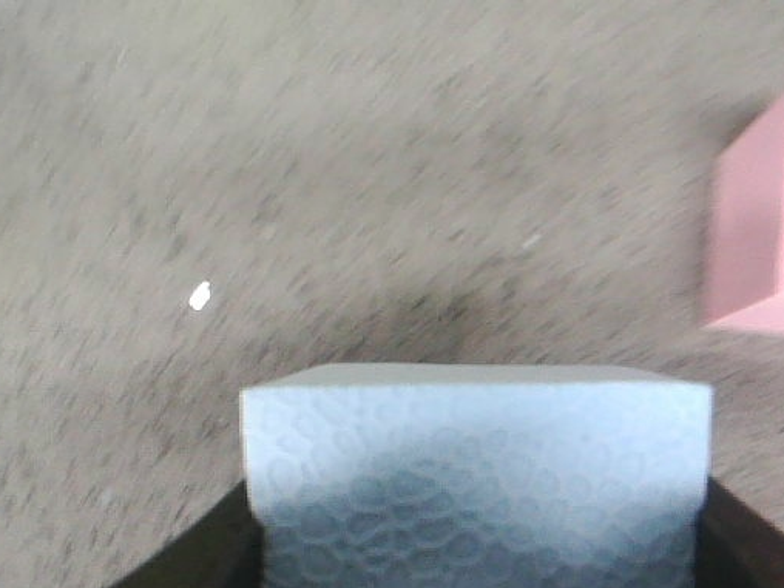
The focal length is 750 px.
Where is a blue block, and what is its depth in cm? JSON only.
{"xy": [479, 528], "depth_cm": 9.4}
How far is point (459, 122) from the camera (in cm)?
26.5
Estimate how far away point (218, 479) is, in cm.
24.5
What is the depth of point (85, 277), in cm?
25.3
